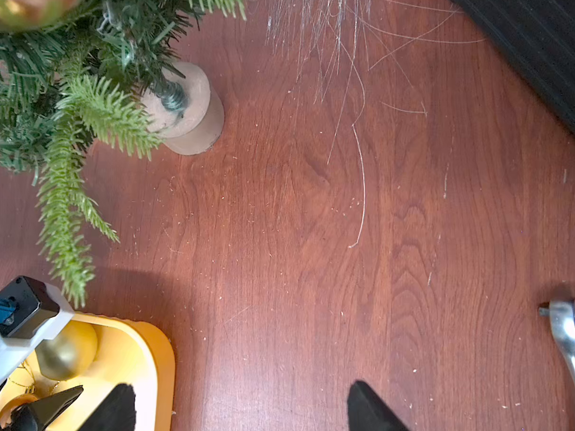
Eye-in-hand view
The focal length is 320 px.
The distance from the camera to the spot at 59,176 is 4.8 inches.
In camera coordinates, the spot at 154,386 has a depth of 10.5 inches.
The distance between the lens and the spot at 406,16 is 13.3 inches.
